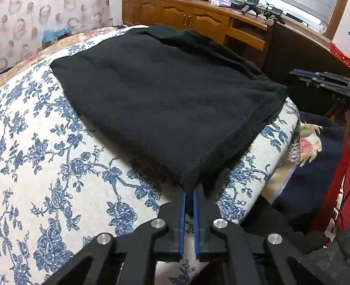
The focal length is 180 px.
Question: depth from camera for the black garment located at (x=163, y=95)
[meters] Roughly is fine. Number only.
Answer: 0.20

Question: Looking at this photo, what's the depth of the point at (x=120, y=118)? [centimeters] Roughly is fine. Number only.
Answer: 17

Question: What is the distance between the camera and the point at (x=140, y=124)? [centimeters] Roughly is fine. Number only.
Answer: 17

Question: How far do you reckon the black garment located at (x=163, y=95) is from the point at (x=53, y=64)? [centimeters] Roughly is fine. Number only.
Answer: 26

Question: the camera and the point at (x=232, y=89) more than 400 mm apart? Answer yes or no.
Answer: no

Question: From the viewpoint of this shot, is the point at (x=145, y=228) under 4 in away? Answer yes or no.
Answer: yes

